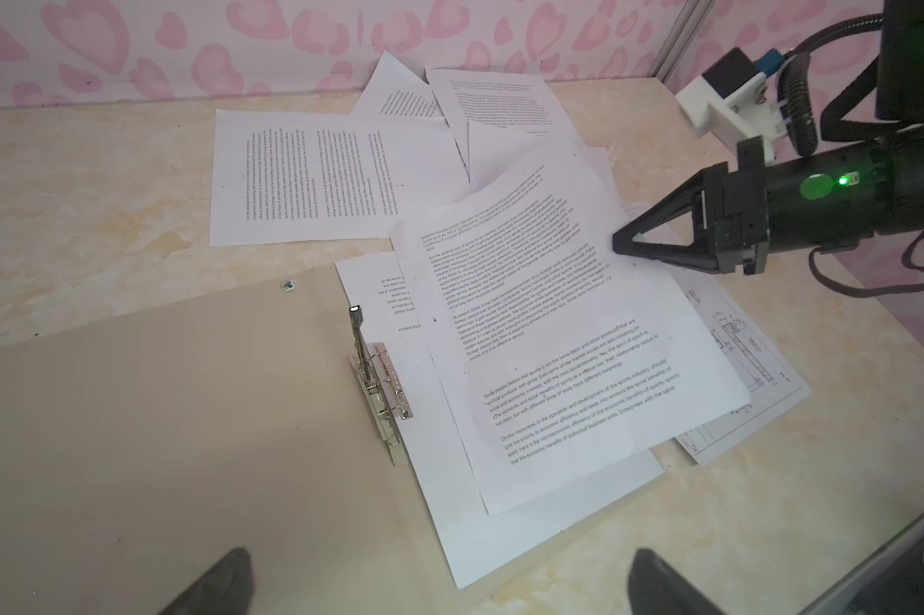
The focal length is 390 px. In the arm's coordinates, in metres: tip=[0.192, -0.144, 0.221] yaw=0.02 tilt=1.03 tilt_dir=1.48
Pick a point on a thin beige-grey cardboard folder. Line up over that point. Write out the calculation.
Thin beige-grey cardboard folder: pixel (136, 422)
Going straight down, the gripper lands at: (381, 596)
Offset right in the picture: about -0.192 m
Offset up in the picture: about 0.107 m
Picture right, in the arm's axes = (cos(yaw), sin(yaw)) = (cos(0.02), sin(0.02)) = (1.000, 0.020)
Picture up, in the arm's axes = (-sin(yaw), cos(yaw)) = (-0.020, 1.000)
Move = offset right * picture right + offset up * picture up = -0.192 * (1.000, 0.020) + 0.107 * (-0.020, 1.000) = (-0.194, 0.103) m
Goal = tip + move = (0.192, -0.144) + (-0.194, 0.103) = (-0.002, -0.041) m
Distance to move = sqrt((-0.194)^2 + 0.103^2) = 0.220 m
Lined up to begin with (within 0.02 m)? 0.220 >= 0.02, so no
